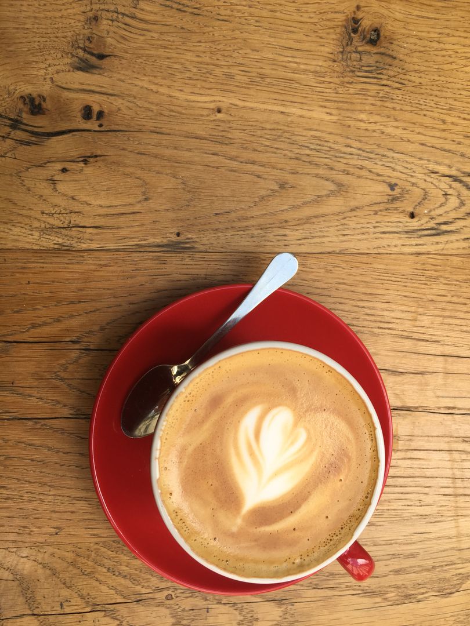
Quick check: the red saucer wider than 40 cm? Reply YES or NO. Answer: NO
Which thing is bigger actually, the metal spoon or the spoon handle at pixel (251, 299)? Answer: metal spoon
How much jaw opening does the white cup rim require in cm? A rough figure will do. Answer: 11
